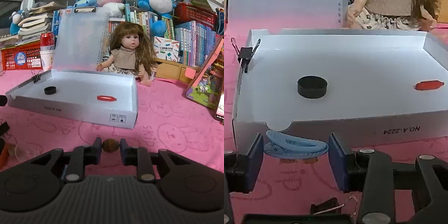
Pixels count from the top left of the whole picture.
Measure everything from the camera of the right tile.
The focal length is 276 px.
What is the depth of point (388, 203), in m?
0.065
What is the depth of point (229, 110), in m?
0.285
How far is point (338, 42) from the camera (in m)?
0.429
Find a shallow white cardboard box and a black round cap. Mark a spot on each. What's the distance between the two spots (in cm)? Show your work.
Shallow white cardboard box: at (373, 127), depth ≈ 22.8 cm
Black round cap: at (312, 87), depth ≈ 30.8 cm
Offset across the image ≈ 5.8 cm
Depth offset = 30.8 - 22.8 = 8.0 cm
Total distance = √(offset across the image² + depth offset²) = √(5.8² + 8.0²) = 9.9 cm
